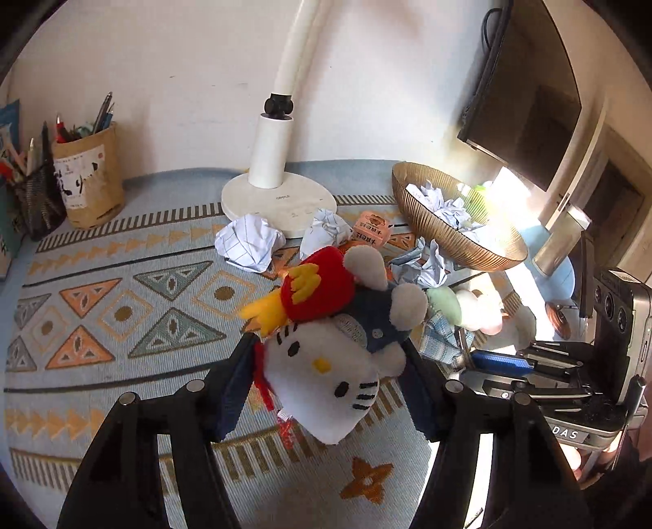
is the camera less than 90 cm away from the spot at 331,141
yes
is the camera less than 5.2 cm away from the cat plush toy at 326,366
no
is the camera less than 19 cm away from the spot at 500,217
no
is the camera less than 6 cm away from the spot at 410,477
no
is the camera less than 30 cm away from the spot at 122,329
yes
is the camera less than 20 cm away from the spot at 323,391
yes
